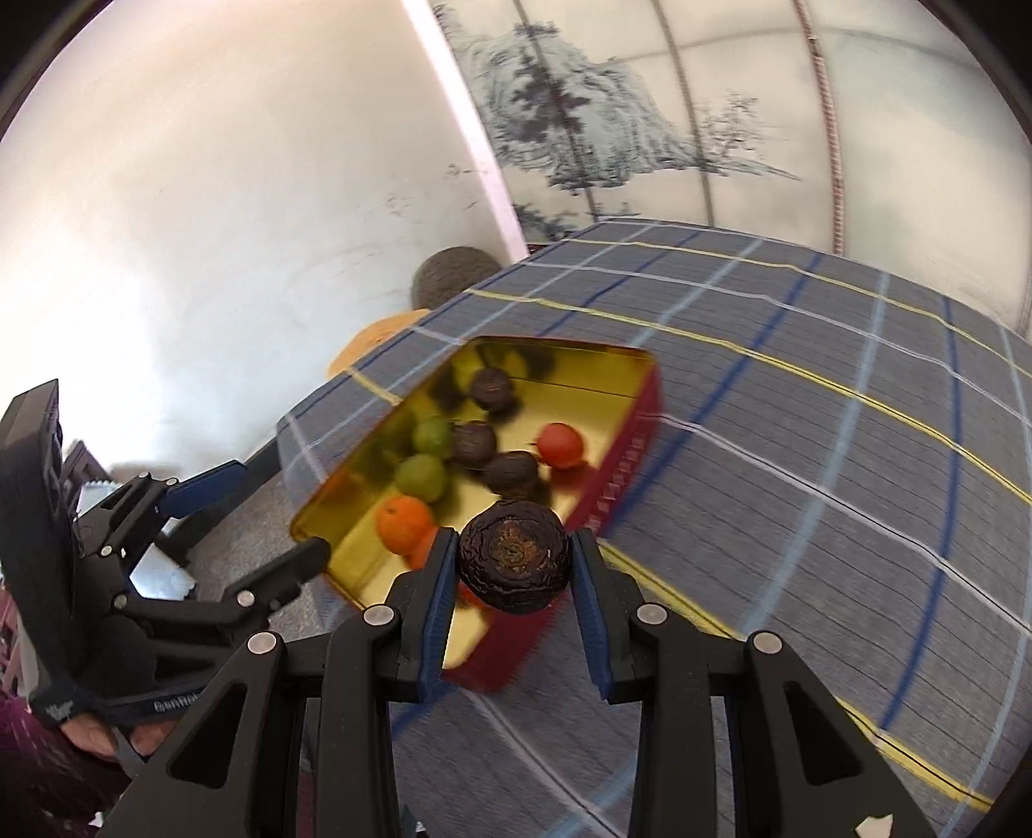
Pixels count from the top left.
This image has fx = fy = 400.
### Depth of the red tomato located at 560,446 from the viewer in mm?
From the viewpoint of this photo, the red tomato located at 560,446 is 259 mm away.

### distance from the red tomato located at 560,446 to the dark wrinkled fruit located at 514,554 in mm?
From the red tomato located at 560,446 to the dark wrinkled fruit located at 514,554 it is 154 mm.

### need width of the red tomato located at 560,446
Report lengths in mm.
The red tomato located at 560,446 is roughly 32 mm across.

